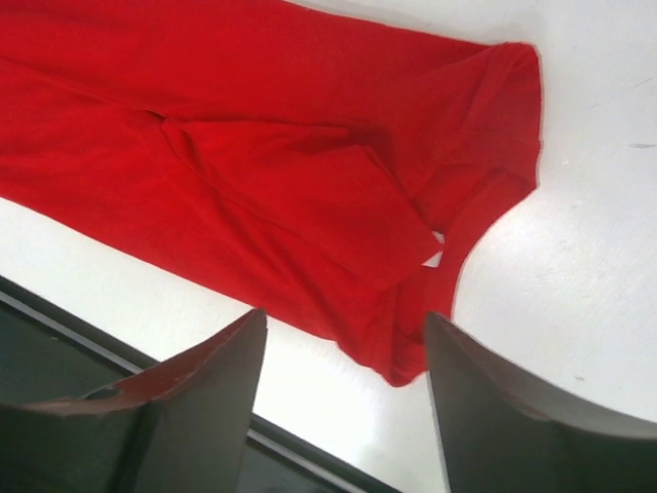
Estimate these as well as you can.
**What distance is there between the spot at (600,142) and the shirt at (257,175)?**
24.0 centimeters.

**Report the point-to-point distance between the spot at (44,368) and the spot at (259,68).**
37.6 centimeters.

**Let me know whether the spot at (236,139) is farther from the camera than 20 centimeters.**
Yes.

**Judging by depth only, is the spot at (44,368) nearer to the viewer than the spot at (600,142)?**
No.

